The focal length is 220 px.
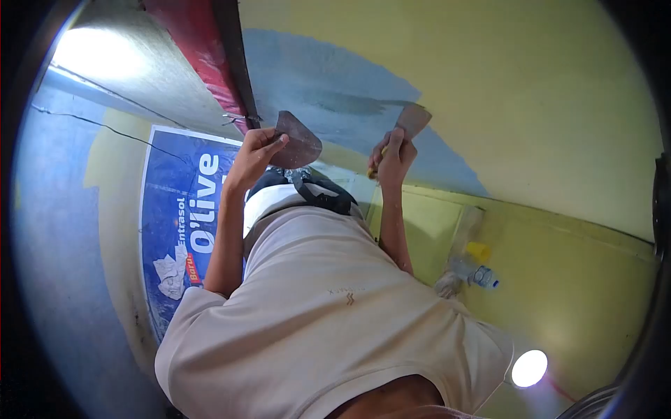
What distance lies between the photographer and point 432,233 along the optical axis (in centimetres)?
135.4

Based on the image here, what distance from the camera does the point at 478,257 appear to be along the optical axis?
0.933 metres

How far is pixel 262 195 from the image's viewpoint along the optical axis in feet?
1.527

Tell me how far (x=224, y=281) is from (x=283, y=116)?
317 mm

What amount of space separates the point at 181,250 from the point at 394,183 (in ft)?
7.595

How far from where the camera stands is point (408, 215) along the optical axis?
1.576 metres

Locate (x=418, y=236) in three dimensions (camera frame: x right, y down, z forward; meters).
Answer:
(0.547, 0.208, 1.487)

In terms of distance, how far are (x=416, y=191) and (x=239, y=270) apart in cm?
141.4

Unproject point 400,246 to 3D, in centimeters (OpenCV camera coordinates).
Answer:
(11.6, 7.9, 42.0)

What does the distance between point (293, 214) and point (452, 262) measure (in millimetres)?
944

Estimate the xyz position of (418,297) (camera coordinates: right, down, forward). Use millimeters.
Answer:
(88, 104, 225)

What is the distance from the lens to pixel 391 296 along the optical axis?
0.216m

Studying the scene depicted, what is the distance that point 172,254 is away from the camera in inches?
67.80

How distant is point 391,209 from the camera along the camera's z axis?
408 millimetres

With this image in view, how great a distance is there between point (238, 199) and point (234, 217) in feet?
0.109

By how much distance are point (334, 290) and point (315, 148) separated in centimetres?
26.8

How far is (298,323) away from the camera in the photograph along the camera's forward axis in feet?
0.550

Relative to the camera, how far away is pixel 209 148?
5.374 feet
